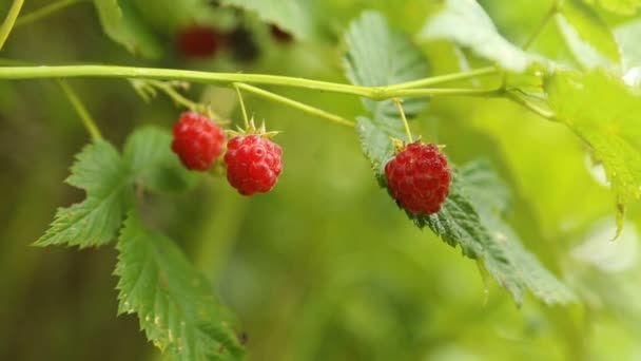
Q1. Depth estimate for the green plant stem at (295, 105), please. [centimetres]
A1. 24.5

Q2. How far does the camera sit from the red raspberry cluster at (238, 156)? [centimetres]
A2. 24.4

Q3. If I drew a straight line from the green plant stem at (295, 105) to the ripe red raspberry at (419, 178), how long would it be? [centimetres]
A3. 3.3

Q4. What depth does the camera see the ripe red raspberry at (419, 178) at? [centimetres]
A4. 23.6

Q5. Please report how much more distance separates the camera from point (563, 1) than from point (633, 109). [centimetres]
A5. 4.9

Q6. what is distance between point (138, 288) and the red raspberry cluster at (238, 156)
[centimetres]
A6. 4.1

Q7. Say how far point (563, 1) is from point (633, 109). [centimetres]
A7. 5.9

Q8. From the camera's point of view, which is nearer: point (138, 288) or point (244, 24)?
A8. point (138, 288)

